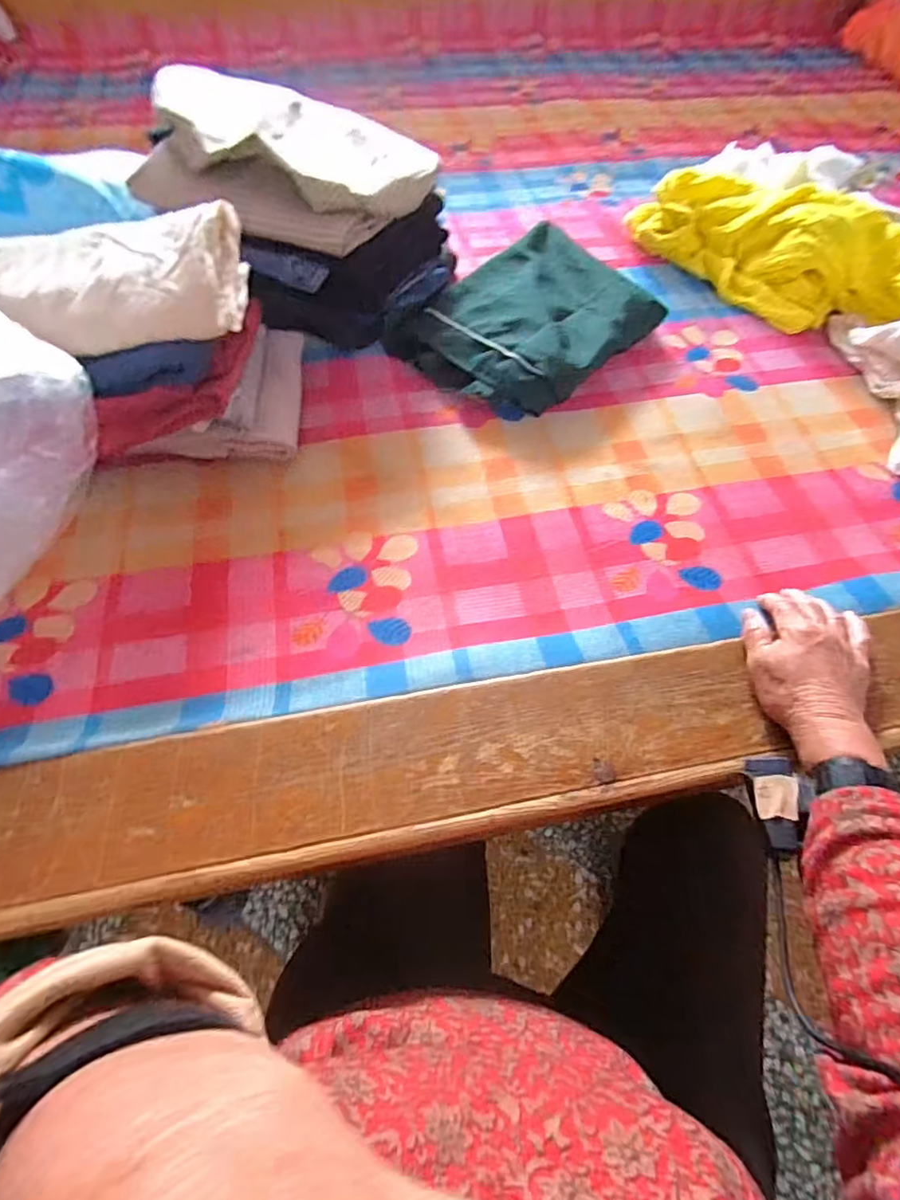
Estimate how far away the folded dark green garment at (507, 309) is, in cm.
77.0
